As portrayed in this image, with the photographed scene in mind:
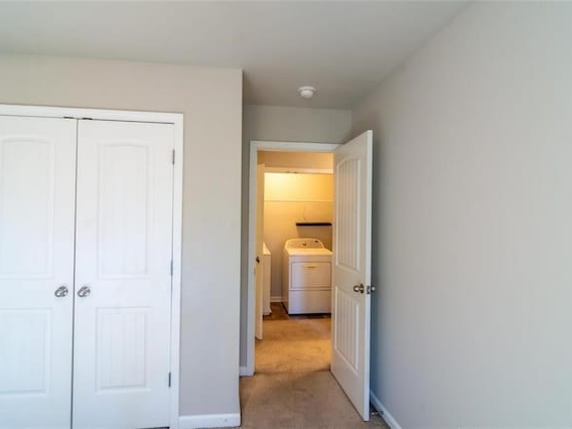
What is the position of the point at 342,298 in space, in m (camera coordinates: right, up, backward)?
(0.46, -0.69, -2.64)

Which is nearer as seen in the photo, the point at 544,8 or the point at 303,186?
the point at 544,8

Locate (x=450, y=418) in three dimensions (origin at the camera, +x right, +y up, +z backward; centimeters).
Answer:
(80, -100, -160)

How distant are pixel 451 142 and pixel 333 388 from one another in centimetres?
210

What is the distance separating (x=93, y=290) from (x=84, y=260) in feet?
0.66

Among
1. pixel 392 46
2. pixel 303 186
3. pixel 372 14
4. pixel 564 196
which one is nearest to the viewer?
pixel 564 196

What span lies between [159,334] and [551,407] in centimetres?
196

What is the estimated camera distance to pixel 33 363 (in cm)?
191

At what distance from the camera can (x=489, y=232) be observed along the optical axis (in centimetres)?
138

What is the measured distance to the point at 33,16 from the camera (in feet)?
5.03

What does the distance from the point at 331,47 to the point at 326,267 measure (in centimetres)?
328

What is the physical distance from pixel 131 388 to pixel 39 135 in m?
1.71

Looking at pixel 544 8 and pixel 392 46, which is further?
pixel 392 46

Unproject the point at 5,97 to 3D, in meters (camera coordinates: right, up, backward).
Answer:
(-1.72, 0.72, -1.88)

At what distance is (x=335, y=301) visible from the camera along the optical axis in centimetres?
279

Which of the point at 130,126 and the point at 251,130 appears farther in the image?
the point at 251,130

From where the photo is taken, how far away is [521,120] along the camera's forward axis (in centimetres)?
124

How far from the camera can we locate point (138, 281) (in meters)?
2.03

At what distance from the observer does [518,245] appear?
125cm

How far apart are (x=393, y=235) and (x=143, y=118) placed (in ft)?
5.98

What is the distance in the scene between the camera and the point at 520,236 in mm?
1241

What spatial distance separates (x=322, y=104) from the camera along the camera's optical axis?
2.82 meters

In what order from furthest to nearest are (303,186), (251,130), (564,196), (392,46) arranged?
(303,186), (251,130), (392,46), (564,196)
